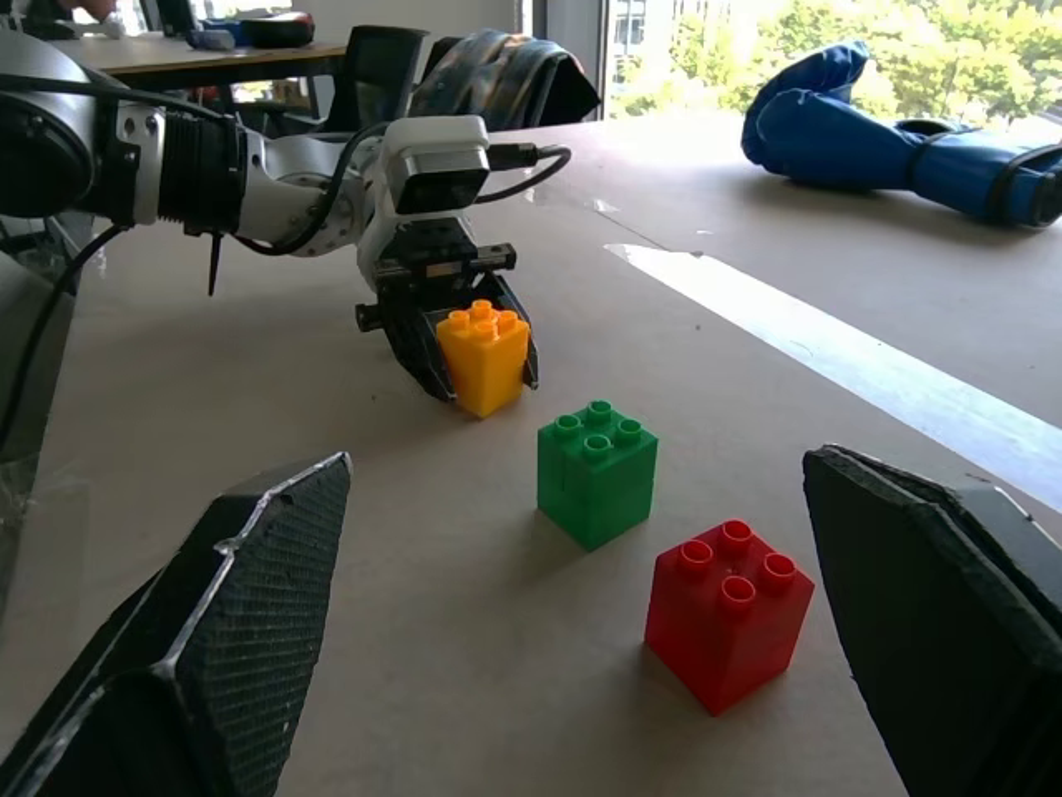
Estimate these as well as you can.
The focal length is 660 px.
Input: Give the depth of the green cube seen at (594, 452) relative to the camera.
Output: The z-distance from the camera to the green cube seen at (594, 452) is 0.215 m.
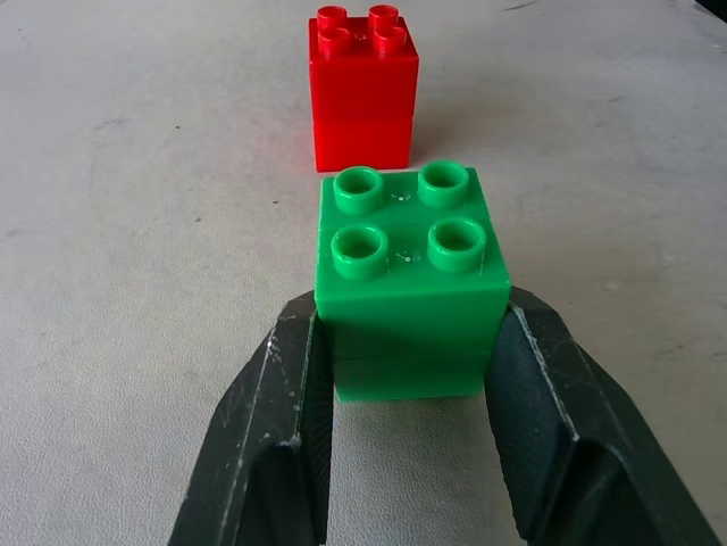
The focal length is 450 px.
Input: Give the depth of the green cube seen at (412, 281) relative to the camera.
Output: The z-distance from the camera to the green cube seen at (412, 281) is 0.075 m.
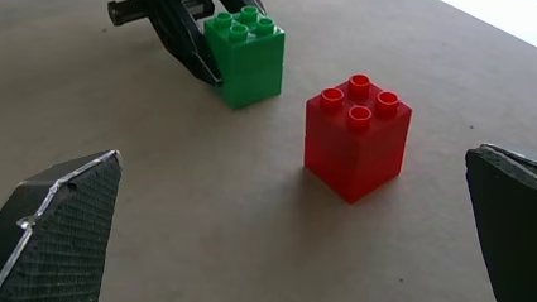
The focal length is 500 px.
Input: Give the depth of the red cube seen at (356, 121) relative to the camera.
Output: The z-distance from the camera to the red cube seen at (356, 121) is 0.186 m.
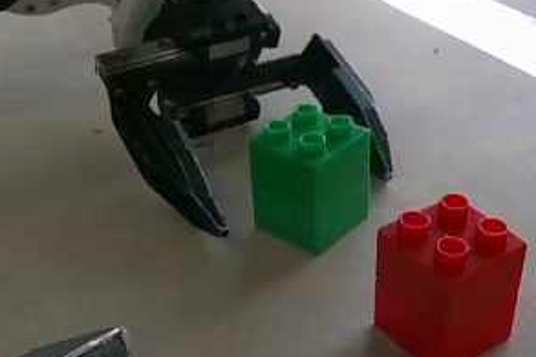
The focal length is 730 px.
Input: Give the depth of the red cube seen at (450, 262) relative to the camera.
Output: The z-distance from the camera to the red cube seen at (450, 262) is 0.189 m.
